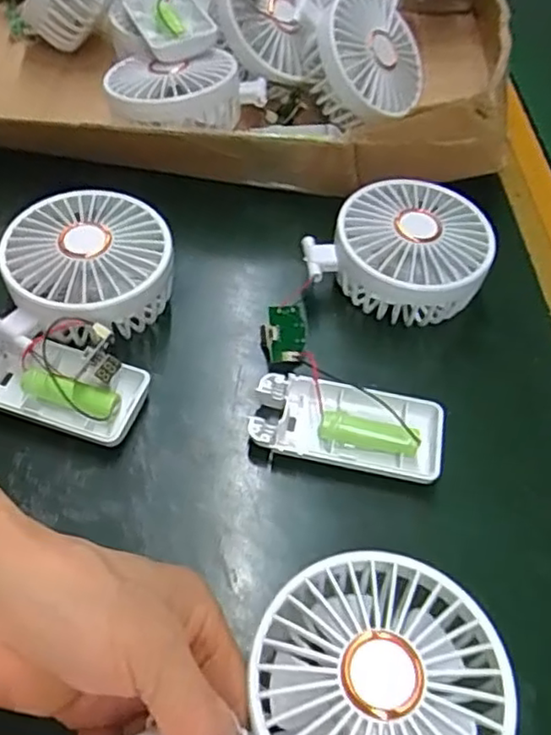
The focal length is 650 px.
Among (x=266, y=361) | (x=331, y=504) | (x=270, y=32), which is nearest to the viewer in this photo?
(x=331, y=504)

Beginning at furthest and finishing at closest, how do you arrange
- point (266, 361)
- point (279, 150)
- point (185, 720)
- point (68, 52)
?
point (68, 52) → point (279, 150) → point (266, 361) → point (185, 720)

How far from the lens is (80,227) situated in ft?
1.119

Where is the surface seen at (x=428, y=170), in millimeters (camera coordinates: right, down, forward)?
(97, -124, 411)

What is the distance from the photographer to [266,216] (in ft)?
1.421

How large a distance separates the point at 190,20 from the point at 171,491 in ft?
1.055

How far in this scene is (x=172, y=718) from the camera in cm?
19.1

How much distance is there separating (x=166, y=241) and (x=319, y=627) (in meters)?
0.215

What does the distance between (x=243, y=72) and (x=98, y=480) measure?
293mm

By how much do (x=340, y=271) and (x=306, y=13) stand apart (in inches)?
7.54

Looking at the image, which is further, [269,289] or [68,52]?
[68,52]

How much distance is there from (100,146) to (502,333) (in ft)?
0.895

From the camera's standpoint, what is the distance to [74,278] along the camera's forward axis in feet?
1.127

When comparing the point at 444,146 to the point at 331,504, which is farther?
the point at 444,146

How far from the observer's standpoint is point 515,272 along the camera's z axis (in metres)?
0.400

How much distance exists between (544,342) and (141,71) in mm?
306

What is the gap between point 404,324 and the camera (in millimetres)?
374

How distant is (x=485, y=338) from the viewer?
14.75 inches

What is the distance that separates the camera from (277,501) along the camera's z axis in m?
0.312

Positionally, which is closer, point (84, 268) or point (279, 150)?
point (84, 268)

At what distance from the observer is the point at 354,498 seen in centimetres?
32.0

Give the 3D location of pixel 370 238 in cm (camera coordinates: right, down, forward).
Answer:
(5.3, -7.2, 36.4)

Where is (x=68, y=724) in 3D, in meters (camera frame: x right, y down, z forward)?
(-0.075, 0.130, 0.233)
